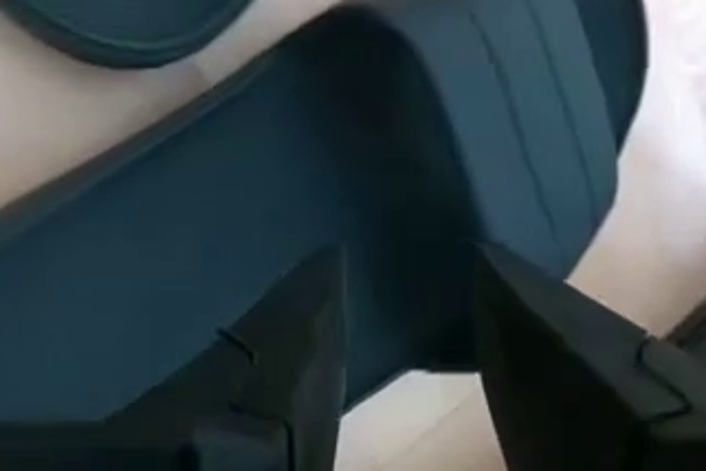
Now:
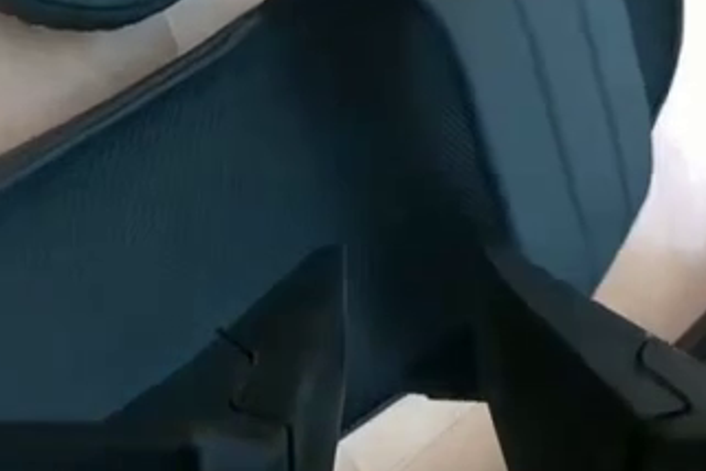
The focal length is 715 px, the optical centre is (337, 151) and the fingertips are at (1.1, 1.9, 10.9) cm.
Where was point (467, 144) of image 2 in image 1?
[447, 159]
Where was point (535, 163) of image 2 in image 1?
[504, 170]
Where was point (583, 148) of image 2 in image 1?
[548, 158]
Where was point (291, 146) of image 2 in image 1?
[303, 160]
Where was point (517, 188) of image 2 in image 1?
[489, 190]
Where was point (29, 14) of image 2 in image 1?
[91, 57]
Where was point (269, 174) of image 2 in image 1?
[286, 184]
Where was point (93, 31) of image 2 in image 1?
[141, 69]
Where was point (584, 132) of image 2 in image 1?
[548, 144]
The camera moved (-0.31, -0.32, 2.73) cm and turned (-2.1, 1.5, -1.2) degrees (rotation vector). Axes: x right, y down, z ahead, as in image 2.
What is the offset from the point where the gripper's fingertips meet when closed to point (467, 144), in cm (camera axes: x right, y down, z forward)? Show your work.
In image 1: (447, 159)
Lens distortion: small
Without the rotation = (447, 159) rotated by (2.1, -1.5, 1.2) degrees = (428, 135)
Disparity in x = 428 − 467 = -39 px
Pixels from centre = 428 − 337 = 91 px
Depth = (focal length × move right − pixels from centre × move ahead) / disparity = (715 × (-0.31) − 91 × 2.73) / (-39) = (-221.65 − 248.43) / (-39) = -470.08 / (-39) = 12.1 cm
Right of the camera = (x − centre x) × depth / focal length = (467 − 337) × 12.1 / 715 = 2.2 cm
Down from the camera = (y − centre y) × depth / focal length = (144 − 151) × 12.1 / 715 = -0.1 cm
From the fingertips = (right, down, depth) − fingertips = (2.2, -0.1, 12.1) − (1.1, 1.9, 10.9) = (1.1, -2.0, 1.2) cm
Between the fingers? no
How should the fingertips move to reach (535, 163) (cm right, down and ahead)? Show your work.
In image 1: (504, 170)
Lens distortion: small
Without the rotation = (504, 170) rotated by (2.1, -1.5, 1.2) degrees = (484, 147)
Disparity in x = 484 − 535 = -51 px
Pixels from centre = 484 − 337 = 147 px
Depth = (focal length × move right − pixels from centre × move ahead) / disparity = (715 × (-0.31) − 147 × 2.73) / (-51) = (-221.65 − 401.31) / (-51) = -622.96 / (-51) = 12.2 cm
Right of the camera = (x − centre x) × depth / focal length = (535 − 337) × 12.2 / 715 = 3.4 cm
Down from the camera = (y − centre y) × depth / focal length = (163 − 151) × 12.2 / 715 = 0.2 cm
From the fingertips = (right, down, depth) − fingertips = (3.4, 0.2, 12.2) − (1.1, 1.9, 10.9) = (2.3, -1.7, 1.3) cm
Between the fingers? no
